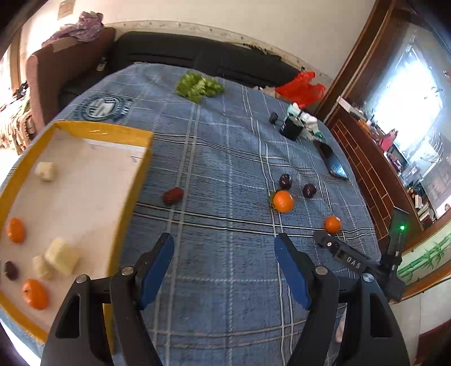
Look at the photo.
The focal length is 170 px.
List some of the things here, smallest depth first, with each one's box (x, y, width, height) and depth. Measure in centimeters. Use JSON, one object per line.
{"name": "red date", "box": [163, 187, 21, 18], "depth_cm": 22.1}
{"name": "dark red grape", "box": [279, 174, 13, 16], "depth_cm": 30.3}
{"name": "dark red grape", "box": [302, 183, 15, 15], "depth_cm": 31.1}
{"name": "black smartphone", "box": [313, 140, 36, 40], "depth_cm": 42.0}
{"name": "black cup", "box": [280, 115, 24, 26], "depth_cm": 42.6}
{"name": "green lettuce", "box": [176, 72, 48, 31], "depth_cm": 45.2}
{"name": "red plastic bag", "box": [275, 72, 51, 37], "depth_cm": 99.2}

